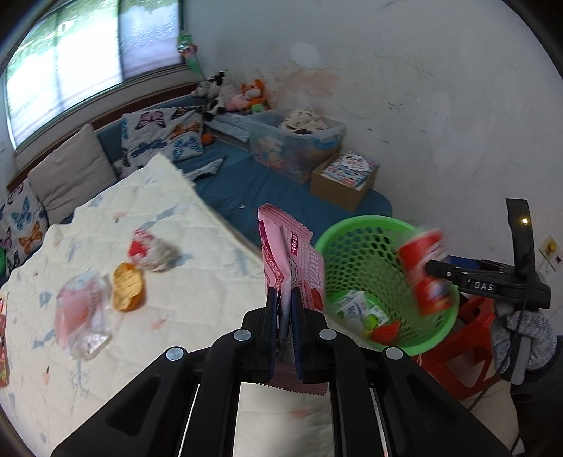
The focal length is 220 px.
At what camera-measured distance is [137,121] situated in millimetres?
1022

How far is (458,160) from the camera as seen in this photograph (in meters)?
0.565

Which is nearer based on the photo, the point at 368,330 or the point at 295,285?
the point at 295,285

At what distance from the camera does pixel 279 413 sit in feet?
0.508

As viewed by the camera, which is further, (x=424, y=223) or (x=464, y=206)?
(x=424, y=223)

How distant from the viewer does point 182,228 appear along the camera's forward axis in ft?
1.055

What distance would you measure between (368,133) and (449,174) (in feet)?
1.309

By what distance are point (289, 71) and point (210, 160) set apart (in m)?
0.682

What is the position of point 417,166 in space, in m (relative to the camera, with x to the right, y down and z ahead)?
(0.561, -0.299, 0.724)

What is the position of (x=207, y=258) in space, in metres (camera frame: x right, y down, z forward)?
(-0.100, 0.026, 0.282)

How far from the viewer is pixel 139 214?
0.349m

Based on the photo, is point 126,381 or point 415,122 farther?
point 415,122

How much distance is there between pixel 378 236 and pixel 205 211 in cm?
33.6

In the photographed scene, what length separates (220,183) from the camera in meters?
0.958

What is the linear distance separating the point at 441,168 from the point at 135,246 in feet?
3.143

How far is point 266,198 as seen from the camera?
870 millimetres

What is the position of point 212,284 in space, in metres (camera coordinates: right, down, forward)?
(-0.084, 0.056, 0.254)

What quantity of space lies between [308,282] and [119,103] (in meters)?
2.294

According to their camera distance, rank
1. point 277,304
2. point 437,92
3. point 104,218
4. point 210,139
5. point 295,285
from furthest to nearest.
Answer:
point 210,139 → point 437,92 → point 104,218 → point 295,285 → point 277,304

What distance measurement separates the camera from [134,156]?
3.550 ft

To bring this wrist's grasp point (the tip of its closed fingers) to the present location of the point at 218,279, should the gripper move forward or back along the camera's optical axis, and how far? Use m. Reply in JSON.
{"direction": "forward", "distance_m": 0.129}

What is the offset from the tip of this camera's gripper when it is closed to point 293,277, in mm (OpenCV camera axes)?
(8, -11, 0)

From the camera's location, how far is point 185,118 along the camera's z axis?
3.942 ft

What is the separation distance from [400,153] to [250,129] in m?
0.709

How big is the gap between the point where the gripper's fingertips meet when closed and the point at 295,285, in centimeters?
1.2

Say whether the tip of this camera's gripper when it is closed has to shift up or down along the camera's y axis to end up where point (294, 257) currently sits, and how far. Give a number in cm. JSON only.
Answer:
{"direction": "up", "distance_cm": 2.3}

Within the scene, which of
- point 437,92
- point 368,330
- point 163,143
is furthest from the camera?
point 163,143
